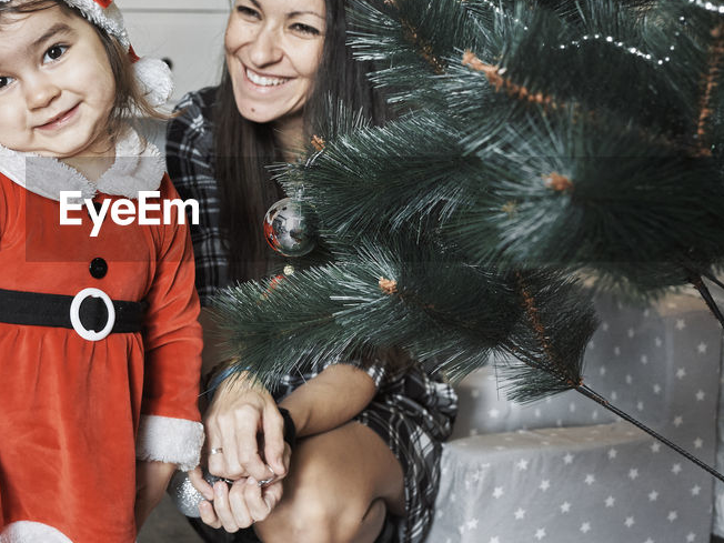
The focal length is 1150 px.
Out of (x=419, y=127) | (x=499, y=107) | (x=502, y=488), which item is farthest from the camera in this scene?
(x=502, y=488)

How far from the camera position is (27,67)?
1.09 meters

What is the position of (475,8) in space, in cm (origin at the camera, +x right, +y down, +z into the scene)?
(9, -22, 95)

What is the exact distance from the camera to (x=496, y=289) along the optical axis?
0.96 meters

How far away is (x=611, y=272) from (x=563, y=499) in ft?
2.97

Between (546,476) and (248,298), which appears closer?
(248,298)

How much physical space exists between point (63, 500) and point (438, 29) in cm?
59

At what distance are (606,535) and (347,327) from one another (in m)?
0.84

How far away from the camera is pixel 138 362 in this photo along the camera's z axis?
46.5 inches

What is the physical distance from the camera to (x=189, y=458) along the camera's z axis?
1.24 meters

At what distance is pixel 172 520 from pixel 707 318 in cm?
103

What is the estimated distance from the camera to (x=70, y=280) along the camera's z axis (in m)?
1.11

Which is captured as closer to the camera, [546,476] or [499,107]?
[499,107]

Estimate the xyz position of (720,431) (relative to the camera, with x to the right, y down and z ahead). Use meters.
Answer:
(0.54, 0.24, 1.82)

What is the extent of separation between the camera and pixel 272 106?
1603 millimetres

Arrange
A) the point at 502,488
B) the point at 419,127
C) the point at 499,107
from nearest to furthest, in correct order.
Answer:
the point at 499,107 < the point at 419,127 < the point at 502,488

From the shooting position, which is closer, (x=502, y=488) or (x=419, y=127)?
(x=419, y=127)

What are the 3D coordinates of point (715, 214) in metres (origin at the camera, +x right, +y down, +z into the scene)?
(0.23, -0.04, 0.79)

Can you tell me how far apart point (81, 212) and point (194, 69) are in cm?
191

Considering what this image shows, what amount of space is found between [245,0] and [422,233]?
2.51 ft

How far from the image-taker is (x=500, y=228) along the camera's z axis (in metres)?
0.73

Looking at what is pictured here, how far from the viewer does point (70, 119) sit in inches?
43.8

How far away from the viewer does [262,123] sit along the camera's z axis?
5.50ft
